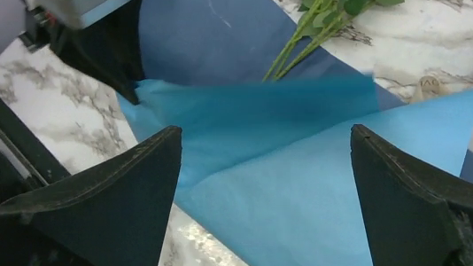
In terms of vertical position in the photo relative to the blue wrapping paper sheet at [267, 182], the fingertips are further up.
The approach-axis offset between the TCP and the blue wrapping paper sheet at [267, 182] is 7.9 cm.
